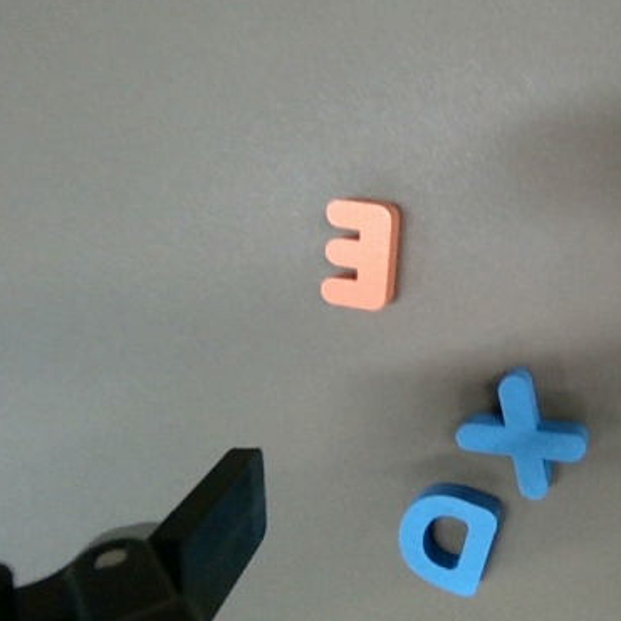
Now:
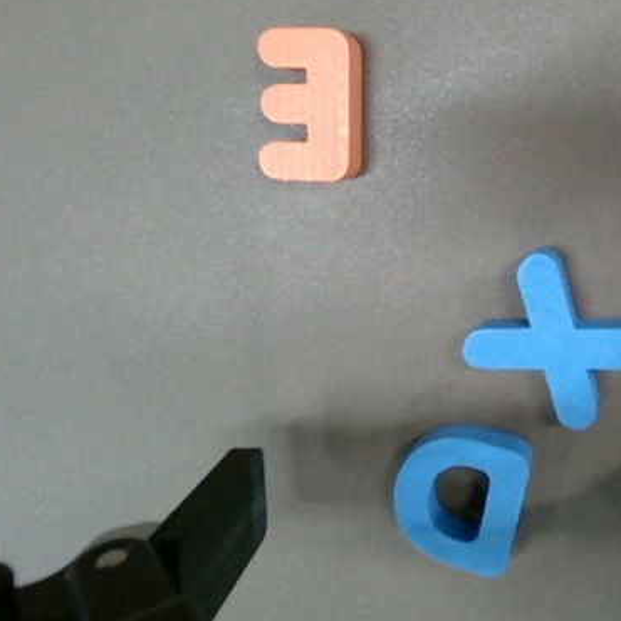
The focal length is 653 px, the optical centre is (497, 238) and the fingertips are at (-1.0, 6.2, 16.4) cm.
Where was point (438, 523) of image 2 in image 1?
[429, 554]
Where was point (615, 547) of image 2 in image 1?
[556, 583]
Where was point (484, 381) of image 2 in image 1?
[469, 460]
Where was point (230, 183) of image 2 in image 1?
[296, 304]
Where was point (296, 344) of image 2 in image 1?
[332, 421]
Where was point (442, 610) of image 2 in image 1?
[427, 615]
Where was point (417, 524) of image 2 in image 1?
[413, 553]
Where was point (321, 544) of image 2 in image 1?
[340, 561]
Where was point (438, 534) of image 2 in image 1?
[429, 562]
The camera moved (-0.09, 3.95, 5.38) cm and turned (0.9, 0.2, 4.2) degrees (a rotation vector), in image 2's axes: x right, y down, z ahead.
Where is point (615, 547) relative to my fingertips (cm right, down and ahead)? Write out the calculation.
Match in image 1: (556, 583)
Lens distortion: small
Corrected for the turn = (556, 583) rotated by (-0.9, -0.2, -4.2) degrees = (580, 591)
Parallax in y = 591 − 547 = 44 px
Pixels from centre = 591 − 238 = 353 px
Depth = (focal length × move down − pixels from centre × move ahead) / parallax = (653 × 3.95 − 353 × 5.38) / 44 = (2579.35 − 1899.14) / 44 = 680.21 / 44 = 15.5 cm
Right of the camera = (x − centre x) × depth / focal length = (615 − 497) × 15.5 / 653 = 2.8 cm
Down from the camera = (y − centre y) × depth / focal length = (547 − 238) × 15.5 / 653 = 7.3 cm
From the fingertips = (right, down, depth) − fingertips = (2.8, 7.3, 15.5) − (-1.0, 6.2, 16.4) = (3.8, 1.1, -0.9) cm
Between the fingers? maybe
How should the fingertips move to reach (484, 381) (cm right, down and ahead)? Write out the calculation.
Match in image 1: (469, 460)
Lens distortion: small
Corrected for the turn = (469, 460) rotated by (-0.9, -0.2, -4.2) degrees = (483, 473)
Parallax in y = 473 − 381 = 92 px
Pixels from centre = 473 − 238 = 235 px
Depth = (focal length × move down − pixels from centre × move ahead) / parallax = (653 × 3.95 − 235 × 5.38) / 92 = (2579.35 − 1264.3) / 92 = 1315.05 / 92 = 14.3 cm
Right of the camera = (x − centre x) × depth / focal length = (484 − 497) × 14.3 / 653 = -0.3 cm
Down from the camera = (y − centre y) × depth / focal length = (381 − 238) × 14.3 / 653 = 3.1 cm
From the fingertips = (right, down, depth) − fingertips = (-0.3, 3.1, 14.3) − (-1.0, 6.2, 16.4) = (0.7, -3.1, -2.1) cm
Between the fingers? no
